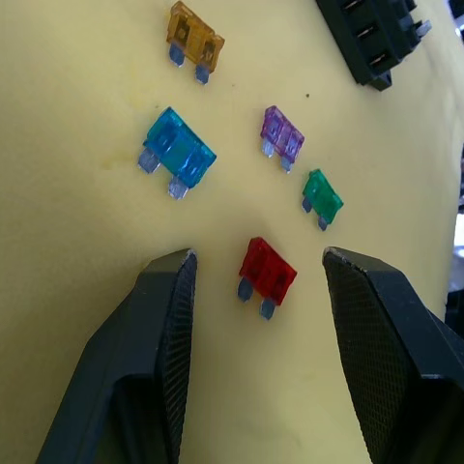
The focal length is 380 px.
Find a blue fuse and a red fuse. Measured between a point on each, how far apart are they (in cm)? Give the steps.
Blue fuse: at (171, 145), depth ≈ 10.2 cm
Red fuse: at (266, 273), depth ≈ 11.4 cm
Difference in the image plane ≈ 4.5 cm
Depth difference = 11.4 - 10.2 = 1.2 cm
Total distance = √(difference in the image plane² + depth difference²) = √(4.5² + 1.2²) = 4.7 cm
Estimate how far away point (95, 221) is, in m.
0.087
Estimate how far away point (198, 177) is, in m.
0.106
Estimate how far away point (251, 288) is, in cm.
11.1
